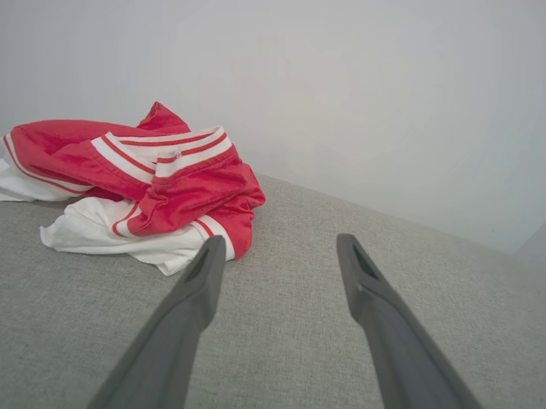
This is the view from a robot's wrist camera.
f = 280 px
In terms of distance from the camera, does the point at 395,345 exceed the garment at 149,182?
No
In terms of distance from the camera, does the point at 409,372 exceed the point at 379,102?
No
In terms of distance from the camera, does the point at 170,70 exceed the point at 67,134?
Yes
